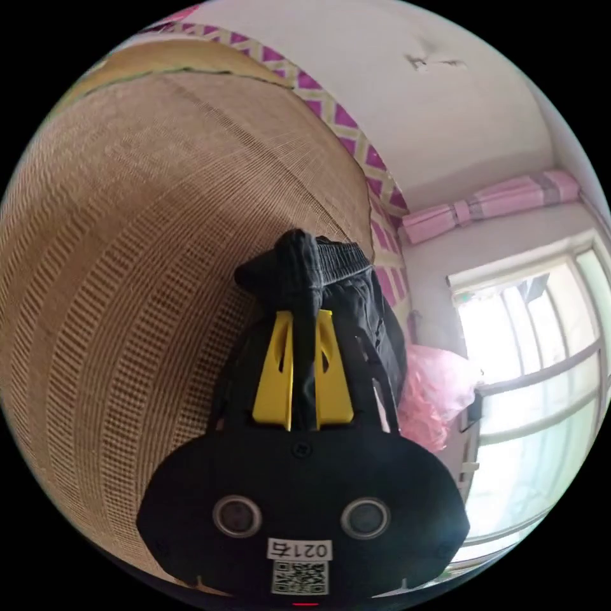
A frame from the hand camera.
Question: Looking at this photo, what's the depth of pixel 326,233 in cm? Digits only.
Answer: 60.5

